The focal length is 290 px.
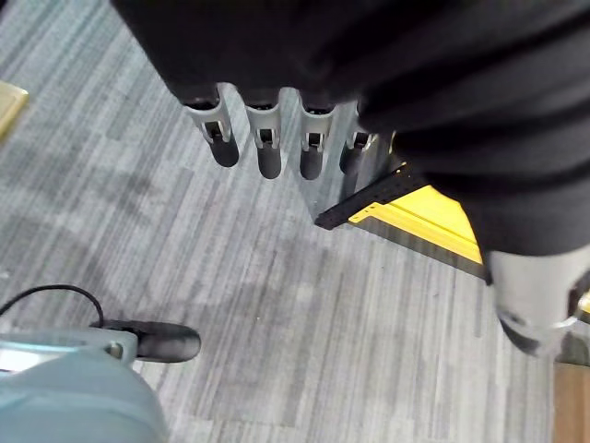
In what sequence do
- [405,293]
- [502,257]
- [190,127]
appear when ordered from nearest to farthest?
[502,257] → [190,127] → [405,293]

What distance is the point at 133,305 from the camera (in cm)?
57.5

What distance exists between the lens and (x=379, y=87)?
69mm

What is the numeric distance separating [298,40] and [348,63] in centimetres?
1.3

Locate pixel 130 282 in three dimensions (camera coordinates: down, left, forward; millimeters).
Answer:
(89, 344, 581)

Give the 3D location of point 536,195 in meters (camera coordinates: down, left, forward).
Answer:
(-0.013, -0.068, 0.083)

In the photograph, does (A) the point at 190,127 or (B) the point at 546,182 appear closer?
(B) the point at 546,182

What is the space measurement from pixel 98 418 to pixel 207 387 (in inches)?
18.32

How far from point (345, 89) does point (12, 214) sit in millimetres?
725

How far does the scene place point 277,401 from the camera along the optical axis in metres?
0.637

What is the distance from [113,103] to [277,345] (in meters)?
0.653

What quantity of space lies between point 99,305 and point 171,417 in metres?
0.261

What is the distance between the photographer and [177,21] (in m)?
0.068

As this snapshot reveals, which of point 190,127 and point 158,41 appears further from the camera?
point 190,127

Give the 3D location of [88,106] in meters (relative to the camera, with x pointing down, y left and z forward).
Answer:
(-0.285, 0.460, 0.622)

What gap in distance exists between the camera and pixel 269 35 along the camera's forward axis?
67mm

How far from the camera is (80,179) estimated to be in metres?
0.591

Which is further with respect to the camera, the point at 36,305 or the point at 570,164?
the point at 36,305

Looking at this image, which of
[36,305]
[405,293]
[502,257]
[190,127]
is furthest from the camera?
[405,293]

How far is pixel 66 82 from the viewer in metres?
0.617

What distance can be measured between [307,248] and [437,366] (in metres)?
0.517

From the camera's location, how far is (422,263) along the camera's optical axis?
0.870 meters

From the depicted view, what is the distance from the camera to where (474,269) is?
956mm
